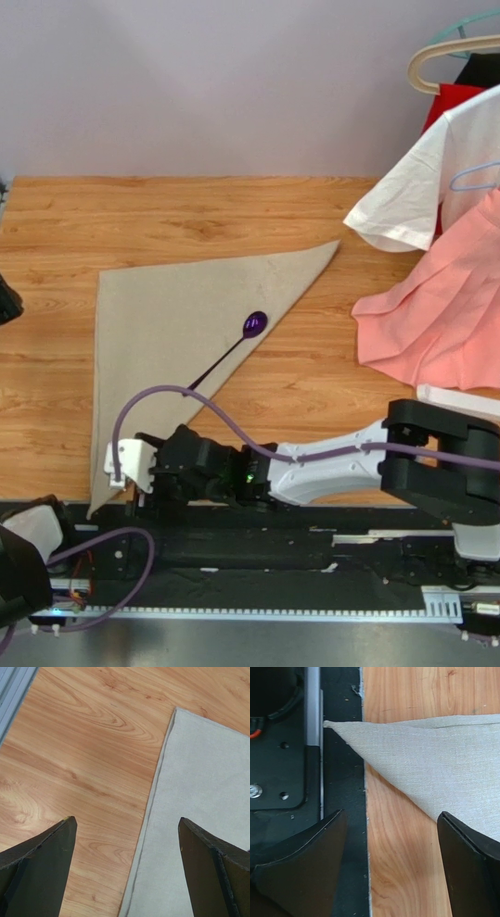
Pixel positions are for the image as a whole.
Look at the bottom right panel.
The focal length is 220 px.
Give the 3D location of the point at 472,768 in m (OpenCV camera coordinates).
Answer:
(0.090, -0.022, 0.202)

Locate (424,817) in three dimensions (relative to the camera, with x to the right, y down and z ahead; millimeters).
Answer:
(43, 22, 193)

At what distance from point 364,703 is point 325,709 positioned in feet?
0.12

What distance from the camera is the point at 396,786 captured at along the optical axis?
0.620 feet

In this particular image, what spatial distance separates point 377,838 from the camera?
18.7 centimetres

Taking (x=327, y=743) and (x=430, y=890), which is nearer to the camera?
(x=430, y=890)

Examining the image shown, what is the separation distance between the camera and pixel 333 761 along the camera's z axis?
0.20 metres

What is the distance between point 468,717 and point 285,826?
0.621 feet

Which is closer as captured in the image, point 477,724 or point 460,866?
point 460,866

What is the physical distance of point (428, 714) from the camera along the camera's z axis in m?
0.21

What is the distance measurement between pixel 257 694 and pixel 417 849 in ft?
0.53

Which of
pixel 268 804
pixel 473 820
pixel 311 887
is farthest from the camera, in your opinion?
pixel 473 820

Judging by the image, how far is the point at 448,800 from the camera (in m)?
0.20

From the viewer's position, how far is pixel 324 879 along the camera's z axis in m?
0.11

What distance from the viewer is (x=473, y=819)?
0.639 feet

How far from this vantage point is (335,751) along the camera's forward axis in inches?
8.01

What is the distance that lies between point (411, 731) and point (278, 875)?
159 mm
